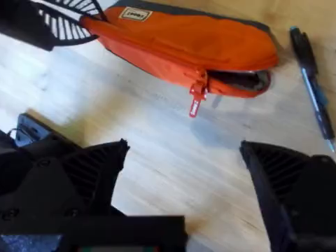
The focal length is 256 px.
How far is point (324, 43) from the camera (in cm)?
27.8
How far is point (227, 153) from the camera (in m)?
0.350
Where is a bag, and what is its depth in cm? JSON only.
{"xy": [178, 42], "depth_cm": 25.0}
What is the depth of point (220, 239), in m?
0.388
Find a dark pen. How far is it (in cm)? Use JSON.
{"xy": [312, 77], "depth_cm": 28.3}
